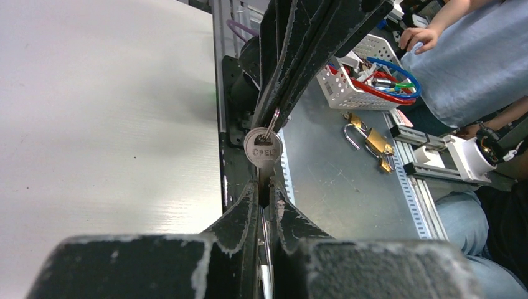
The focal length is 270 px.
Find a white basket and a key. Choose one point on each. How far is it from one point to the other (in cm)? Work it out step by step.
White basket: pixel (345, 96), depth ≈ 59.8 cm
Key: pixel (263, 151), depth ≈ 13.8 cm
Offset across the image ≈ 21.2 cm
Depth offset = 59.8 - 13.8 = 46.0 cm
Total distance = sqrt(offset across the image^2 + depth offset^2) = sqrt(21.2^2 + 46.0^2) = 50.7 cm
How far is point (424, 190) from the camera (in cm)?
70.2
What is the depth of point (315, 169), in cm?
52.2
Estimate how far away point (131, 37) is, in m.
0.437
